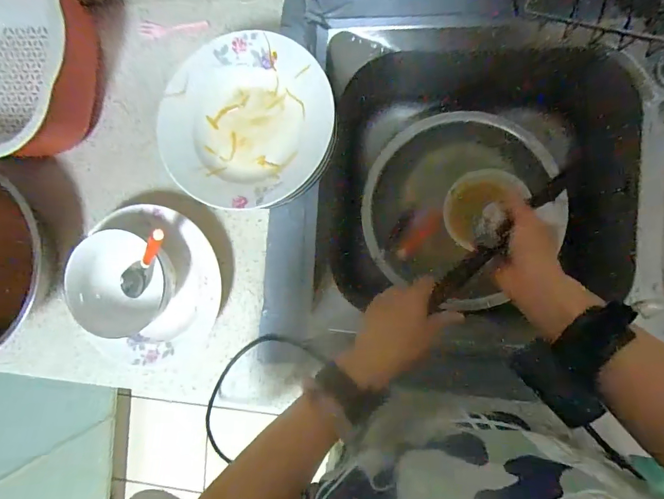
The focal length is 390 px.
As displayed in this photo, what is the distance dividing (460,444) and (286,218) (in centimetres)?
31.6

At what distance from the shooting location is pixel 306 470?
310 mm

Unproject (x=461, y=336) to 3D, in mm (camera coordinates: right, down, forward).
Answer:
(129, 86, 386)

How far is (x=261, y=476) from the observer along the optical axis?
302mm

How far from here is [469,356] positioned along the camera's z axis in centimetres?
38.1

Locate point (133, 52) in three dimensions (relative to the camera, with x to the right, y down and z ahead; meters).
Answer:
(-0.269, -0.266, 0.527)

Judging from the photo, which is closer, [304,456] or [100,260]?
[304,456]

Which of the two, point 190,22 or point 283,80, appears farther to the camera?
point 190,22

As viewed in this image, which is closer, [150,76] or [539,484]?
[539,484]

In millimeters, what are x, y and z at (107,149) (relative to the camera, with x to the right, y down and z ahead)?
(-308, -138, 534)

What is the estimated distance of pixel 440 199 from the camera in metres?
0.587

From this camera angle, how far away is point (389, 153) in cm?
58.3

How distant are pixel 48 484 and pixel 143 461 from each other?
1.205 feet

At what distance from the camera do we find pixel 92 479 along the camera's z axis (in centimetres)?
118.5

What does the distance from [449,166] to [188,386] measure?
18.90 inches

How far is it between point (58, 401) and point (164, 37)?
1.043m

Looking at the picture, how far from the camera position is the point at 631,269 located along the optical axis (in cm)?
45.6

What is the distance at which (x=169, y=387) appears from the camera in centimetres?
51.5

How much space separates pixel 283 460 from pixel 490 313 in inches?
9.22

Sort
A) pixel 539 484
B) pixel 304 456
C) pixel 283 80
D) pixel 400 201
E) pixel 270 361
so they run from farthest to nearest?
1. pixel 400 201
2. pixel 270 361
3. pixel 283 80
4. pixel 304 456
5. pixel 539 484

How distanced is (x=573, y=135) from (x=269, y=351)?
48.8 centimetres

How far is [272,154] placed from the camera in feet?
1.485

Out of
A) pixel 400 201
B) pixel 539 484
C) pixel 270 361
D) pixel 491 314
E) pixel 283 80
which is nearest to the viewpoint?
pixel 539 484
